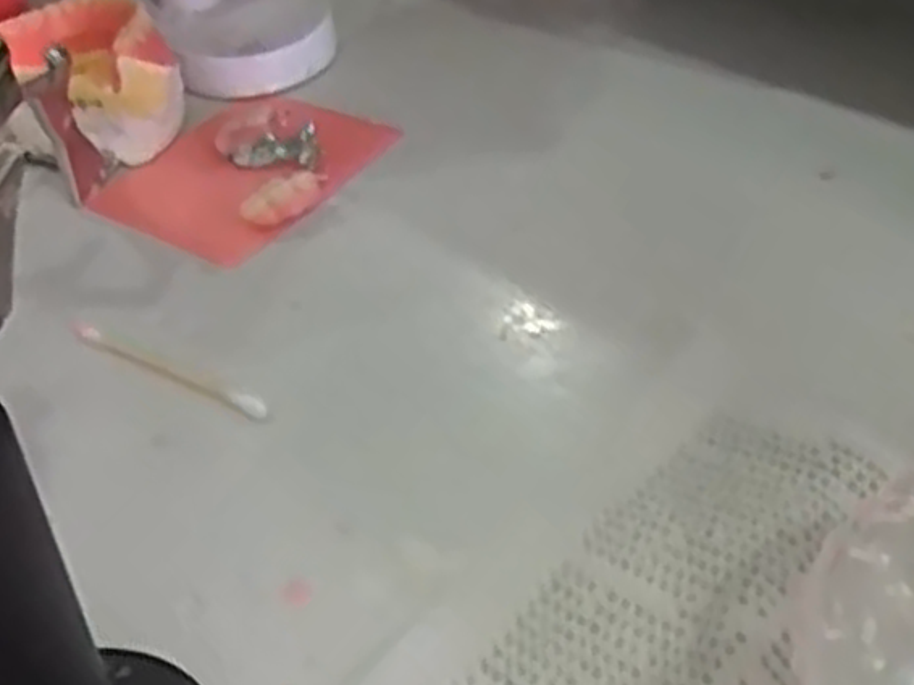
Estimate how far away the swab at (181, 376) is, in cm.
33.1
